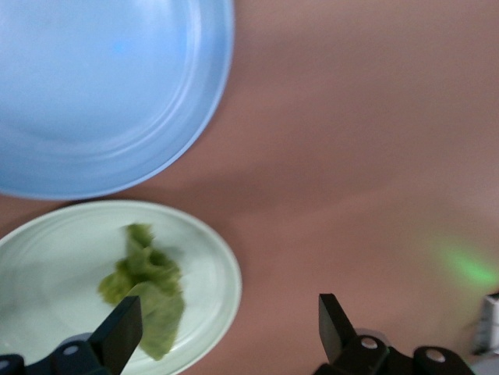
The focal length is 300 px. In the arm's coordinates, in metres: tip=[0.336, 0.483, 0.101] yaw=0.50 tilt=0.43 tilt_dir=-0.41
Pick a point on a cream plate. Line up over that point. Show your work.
Cream plate: at (56, 258)
Going straight down, the gripper lands at: (203, 208)
Offset right in the picture ≈ -0.116 m
Offset up in the picture ≈ -0.020 m
Picture right, in the arm's axes = (cos(yaw), sin(yaw)) = (cos(0.50), sin(0.50)) = (0.878, 0.479)
Picture up, in the arm's axes = (-sin(yaw), cos(yaw)) = (-0.479, 0.878)
Move = offset right × picture right + offset up × picture up = -0.116 × (0.878, 0.479) + (-0.020) × (-0.479, 0.878) = (-0.092, -0.073) m
Target = tip + move = (0.336, 0.483) + (-0.092, -0.073) = (0.244, 0.410) m
Length of the move = √((-0.092)² + (-0.073)²) = 0.117 m
Lined up to begin with (within 0.02 m)? 0.117 ≥ 0.02, so no
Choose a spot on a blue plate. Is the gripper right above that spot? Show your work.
Blue plate: at (113, 85)
Going straight down, the gripper lands at: (203, 208)
Offset right in the picture ≈ -0.050 m
Offset up in the picture ≈ 0.102 m
Picture right, in the arm's axes = (cos(yaw), sin(yaw)) = (cos(0.50), sin(0.50)) = (0.878, 0.479)
Picture up, in the arm's axes = (-sin(yaw), cos(yaw)) = (-0.479, 0.878)
Move = offset right × picture right + offset up × picture up = -0.050 × (0.878, 0.479) + 0.102 × (-0.479, 0.878) = (-0.093, 0.066) m
Target = tip + move = (0.336, 0.483) + (-0.093, 0.066) = (0.243, 0.549) m
Length of the move = √((-0.093)² + 0.066²) = 0.114 m
Lined up (within 0.02 m)? 0.114 ≥ 0.02, so no
